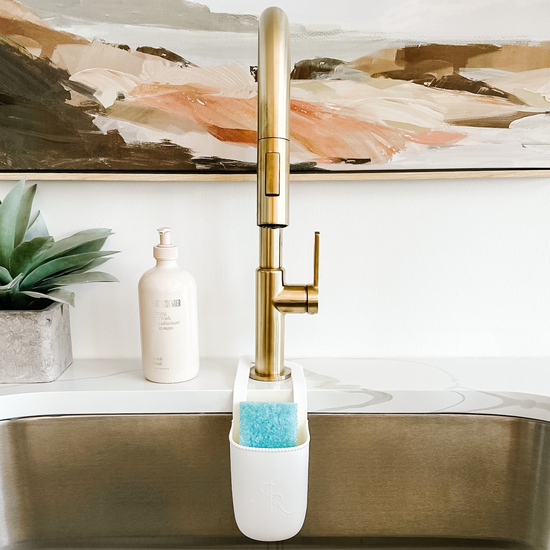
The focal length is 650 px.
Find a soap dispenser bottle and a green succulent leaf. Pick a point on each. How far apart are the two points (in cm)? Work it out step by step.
Soap dispenser bottle: pixel (168, 317), depth ~ 82.2 cm
Green succulent leaf: pixel (61, 267), depth ~ 85.7 cm
Difference across the image ~ 16.0 cm
Depth difference = 85.7 - 82.2 = 3.5 cm
Distance = sqrt(difference across the image**2 + depth difference**2) = sqrt(16.0**2 + 3.5**2) = 16.4 cm
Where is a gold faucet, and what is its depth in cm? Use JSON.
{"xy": [275, 202], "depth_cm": 79.8}
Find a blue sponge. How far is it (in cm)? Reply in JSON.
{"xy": [268, 424], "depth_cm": 77.6}
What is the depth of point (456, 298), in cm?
95.7
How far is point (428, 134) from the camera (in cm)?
90.2
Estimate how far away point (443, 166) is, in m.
0.910
